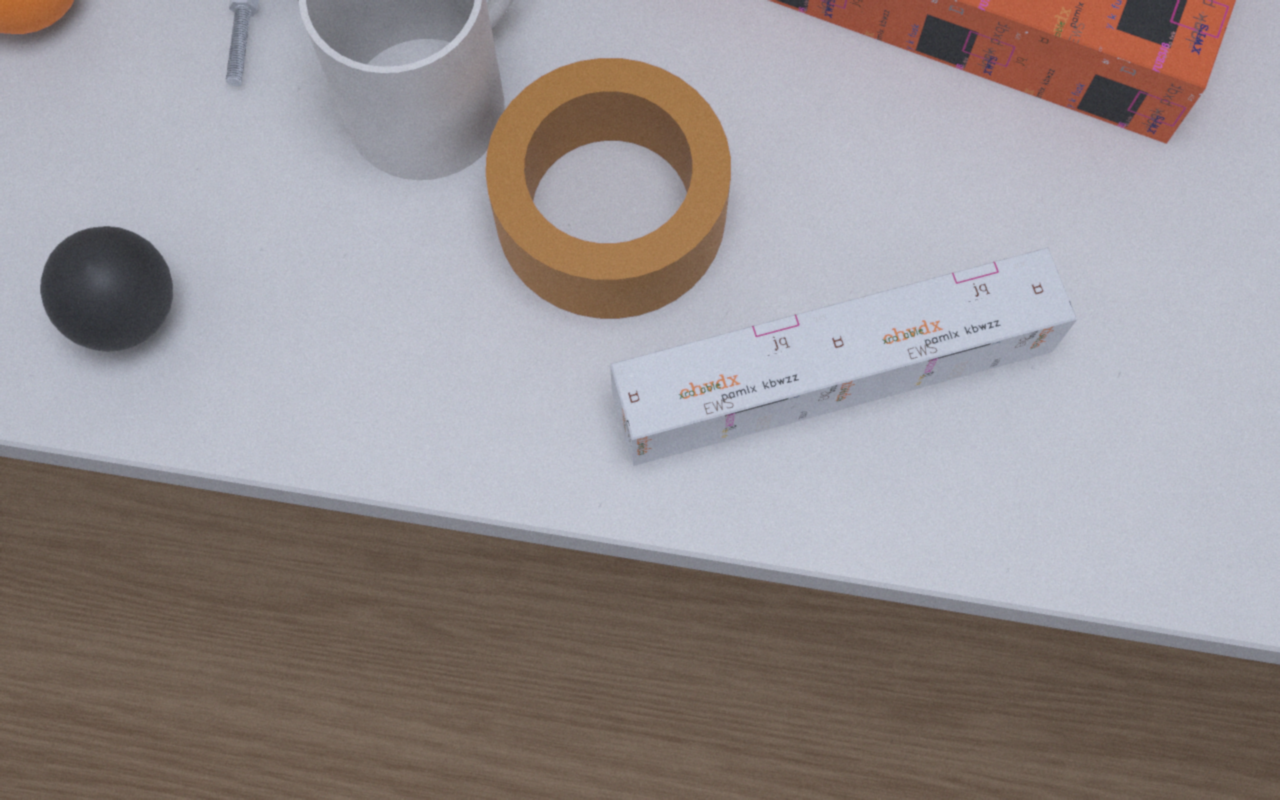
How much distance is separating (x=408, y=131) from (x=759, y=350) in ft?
0.618

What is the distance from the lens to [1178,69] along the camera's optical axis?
2.203ft

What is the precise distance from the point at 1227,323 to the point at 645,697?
2.525ft

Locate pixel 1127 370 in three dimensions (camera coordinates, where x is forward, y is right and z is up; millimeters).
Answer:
(685, 226, 14)

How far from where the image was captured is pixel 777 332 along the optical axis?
0.645m

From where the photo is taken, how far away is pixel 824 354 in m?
0.642

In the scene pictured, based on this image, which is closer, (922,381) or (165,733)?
(922,381)

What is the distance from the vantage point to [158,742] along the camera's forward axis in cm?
133.4

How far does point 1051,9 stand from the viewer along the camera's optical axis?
681 millimetres

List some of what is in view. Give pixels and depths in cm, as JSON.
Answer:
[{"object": "bolt", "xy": [239, 38], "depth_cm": 73.1}]

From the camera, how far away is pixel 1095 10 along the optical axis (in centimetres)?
68.1

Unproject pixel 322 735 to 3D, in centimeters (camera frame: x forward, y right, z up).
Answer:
(133.5, -28.7, -30.3)

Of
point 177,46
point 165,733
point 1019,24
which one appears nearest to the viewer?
point 1019,24

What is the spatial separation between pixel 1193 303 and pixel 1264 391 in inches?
2.03

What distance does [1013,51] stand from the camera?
2.303 ft

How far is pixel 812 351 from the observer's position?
642 millimetres

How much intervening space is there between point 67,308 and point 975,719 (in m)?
0.945
